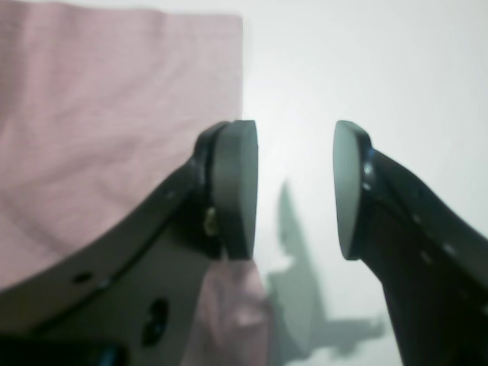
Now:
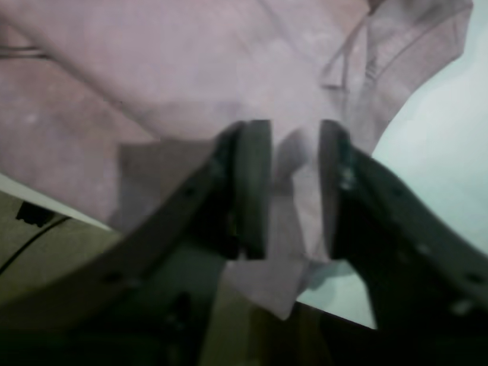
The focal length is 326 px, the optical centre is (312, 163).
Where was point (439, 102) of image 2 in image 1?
out of view
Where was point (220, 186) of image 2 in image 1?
on the gripper
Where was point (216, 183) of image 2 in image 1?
on the gripper
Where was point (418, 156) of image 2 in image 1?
out of view
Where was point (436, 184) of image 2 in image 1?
out of view
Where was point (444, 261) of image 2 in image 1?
on the gripper
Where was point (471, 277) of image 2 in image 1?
on the gripper
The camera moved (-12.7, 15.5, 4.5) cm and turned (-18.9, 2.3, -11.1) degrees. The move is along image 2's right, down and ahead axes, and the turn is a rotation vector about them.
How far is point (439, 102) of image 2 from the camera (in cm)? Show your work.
In image 1: out of view, so can't triangulate
Depth: about 19.1 cm
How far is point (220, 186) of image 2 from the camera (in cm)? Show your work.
In image 1: it moves with the camera, so can't triangulate
Depth: about 8.5 cm
